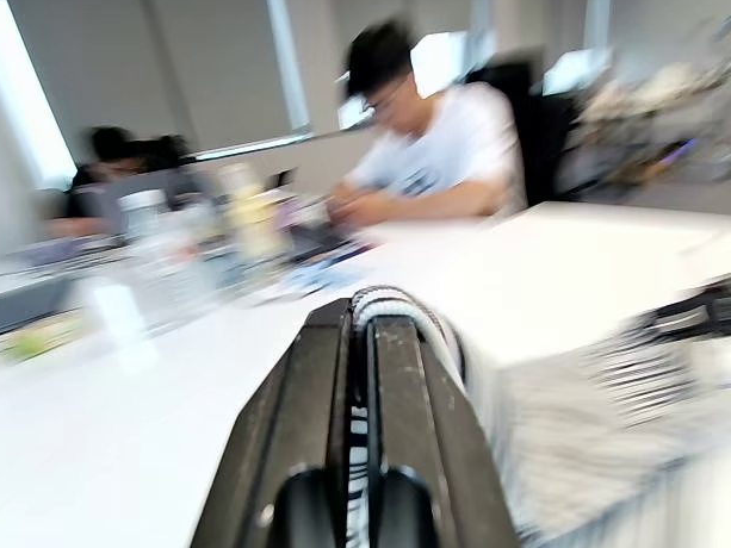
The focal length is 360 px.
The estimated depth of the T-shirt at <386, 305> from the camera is 84 mm.
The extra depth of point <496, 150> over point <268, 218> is 193 mm.
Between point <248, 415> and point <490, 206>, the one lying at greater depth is point <490, 206>.
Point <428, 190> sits 1072 mm from the camera.
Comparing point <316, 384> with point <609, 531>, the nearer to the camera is point <316, 384>.
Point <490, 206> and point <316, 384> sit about 868 mm from each other.
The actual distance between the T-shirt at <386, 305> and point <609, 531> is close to 265 mm.
